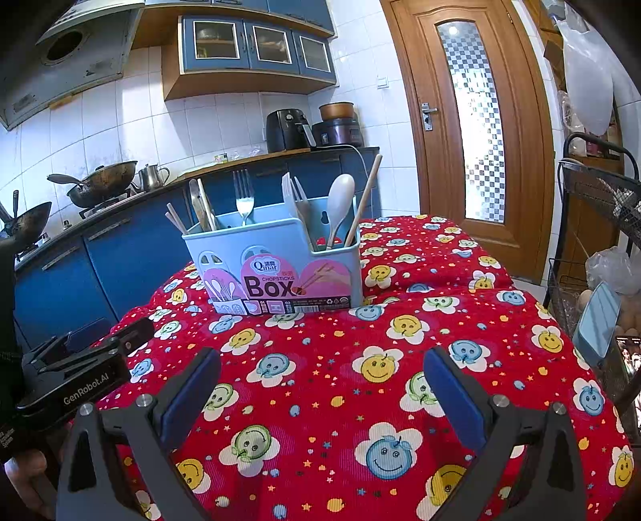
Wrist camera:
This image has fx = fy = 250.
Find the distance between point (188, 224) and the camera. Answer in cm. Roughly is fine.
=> 73cm
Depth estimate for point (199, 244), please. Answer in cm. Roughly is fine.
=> 24cm
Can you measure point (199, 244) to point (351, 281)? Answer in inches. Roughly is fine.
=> 7in
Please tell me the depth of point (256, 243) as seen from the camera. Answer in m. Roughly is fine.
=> 0.23m
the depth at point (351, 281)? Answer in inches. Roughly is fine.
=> 10in
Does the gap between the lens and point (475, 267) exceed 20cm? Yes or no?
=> yes
